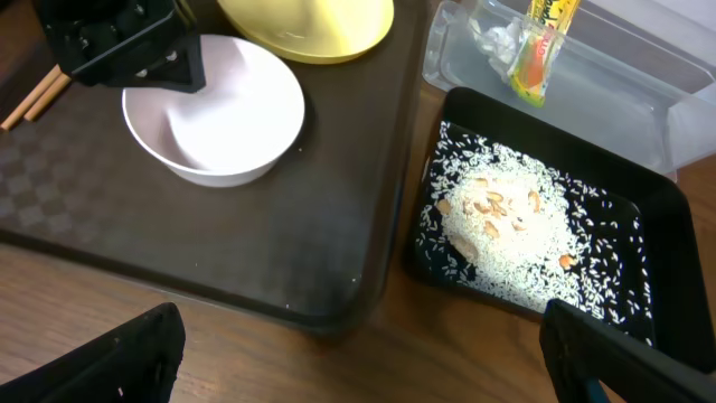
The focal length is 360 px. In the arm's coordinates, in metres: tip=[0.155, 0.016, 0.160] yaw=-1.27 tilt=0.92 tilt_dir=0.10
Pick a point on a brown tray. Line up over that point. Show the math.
Brown tray: pixel (272, 246)
Going straight down, the gripper lands at: (288, 361)
Gap right in the image: about -0.019 m
Gap up in the image: about 0.078 m
Image right, in the arm's axes = (cos(yaw), sin(yaw)) = (cos(-1.27), sin(-1.27)) = (0.296, -0.955)
Image up, in the arm's axes = (-sin(yaw), cos(yaw)) = (0.955, 0.296)
Move = gap right * image right + gap up * image up = -0.019 * (0.296, -0.955) + 0.078 * (0.955, 0.296) = (0.069, 0.041) m
New position = tip + move = (0.155, 0.016) + (0.069, 0.041) = (0.224, 0.057) m
Distance to move = sqrt(0.069^2 + 0.041^2) = 0.080 m
Lined up before moving (within 0.02 m)? 0.080 >= 0.02, so no
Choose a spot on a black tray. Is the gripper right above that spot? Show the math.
Black tray: pixel (679, 330)
Going straight down, the gripper lands at: (288, 361)
Gap right in the image: about 0.335 m
Gap up in the image: about 0.029 m
Image right, in the arm's axes = (cos(yaw), sin(yaw)) = (cos(-1.27), sin(-1.27)) = (0.296, -0.955)
Image up, in the arm's axes = (-sin(yaw), cos(yaw)) = (0.955, 0.296)
Move = gap right * image right + gap up * image up = 0.335 * (0.296, -0.955) + 0.029 * (0.955, 0.296) = (0.127, -0.311) m
New position = tip + move = (0.155, 0.016) + (0.127, -0.311) = (0.282, -0.295) m
Distance to move = sqrt(0.127^2 + (-0.311)^2) = 0.336 m
Lined up (within 0.02 m)? 0.336 >= 0.02, so no
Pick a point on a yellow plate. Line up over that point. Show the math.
Yellow plate: pixel (317, 31)
Going straight down, the gripper lands at: (288, 361)
Gap right in the image: about 0.000 m
Gap up in the image: about 0.304 m
Image right, in the arm's axes = (cos(yaw), sin(yaw)) = (cos(-1.27), sin(-1.27)) = (0.296, -0.955)
Image up, in the arm's axes = (-sin(yaw), cos(yaw)) = (0.955, 0.296)
Move = gap right * image right + gap up * image up = 0.000 * (0.296, -0.955) + 0.304 * (0.955, 0.296) = (0.290, 0.090) m
New position = tip + move = (0.155, 0.016) + (0.290, 0.090) = (0.445, 0.106) m
Distance to move = sqrt(0.290^2 + 0.090^2) = 0.304 m
Lined up before moving (within 0.02 m)? 0.304 >= 0.02, so no
